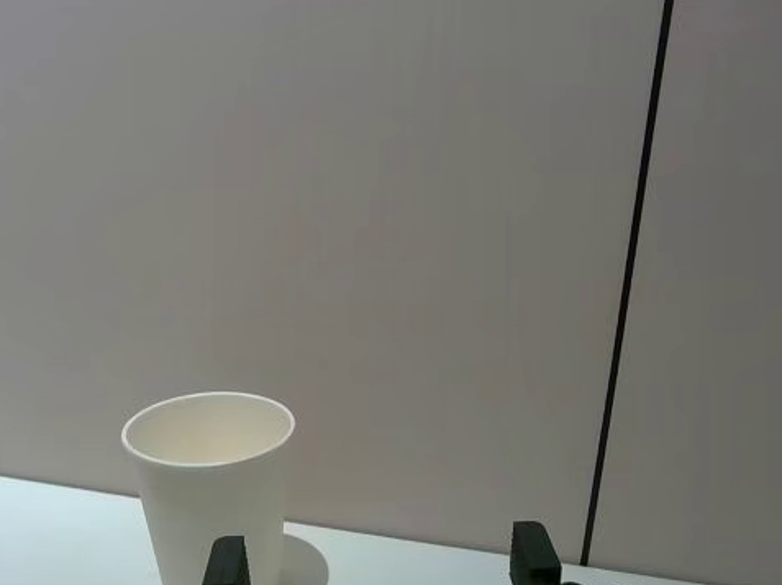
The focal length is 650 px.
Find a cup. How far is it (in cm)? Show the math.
Position in the image: (210, 497)
Opposite edges: (149, 530), (286, 496)
Size in the image = √((286 − 149)² + (530 − 496)²) = 141 px
Physical size ≈ 7.4 cm
Distance from the camera = focal length × physical size / size in the image = 650 × 7.4 / 141 = 34.1 cm
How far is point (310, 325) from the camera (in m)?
0.406
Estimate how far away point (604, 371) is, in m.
0.371
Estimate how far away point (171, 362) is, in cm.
43.8
